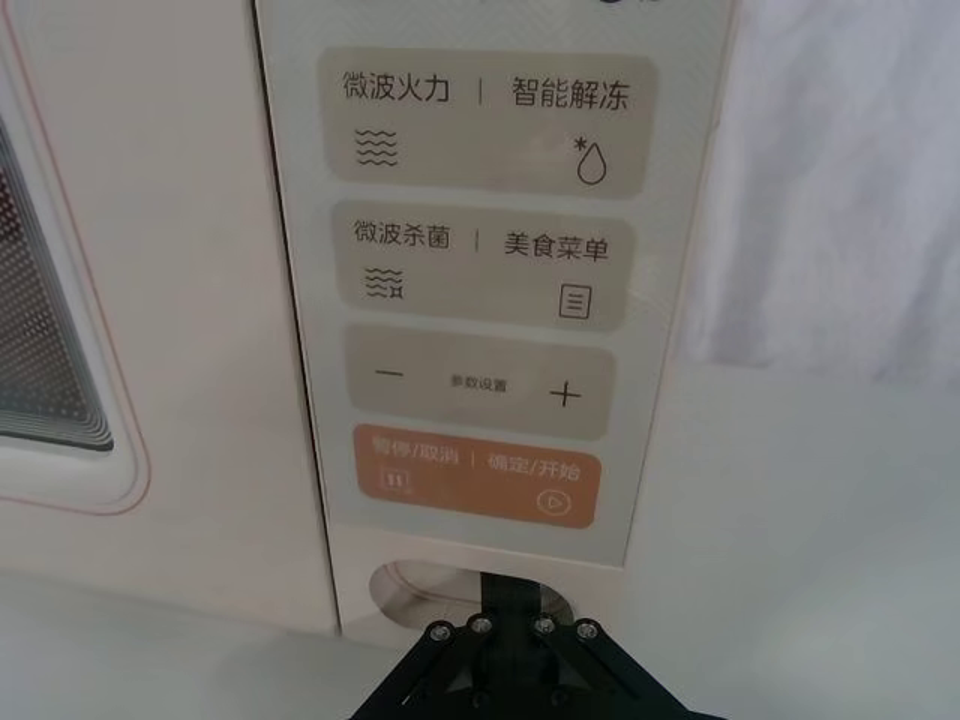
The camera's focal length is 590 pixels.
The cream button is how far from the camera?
About 167mm.
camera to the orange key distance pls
Its depth is about 141mm.
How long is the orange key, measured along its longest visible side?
I'd say 59mm.
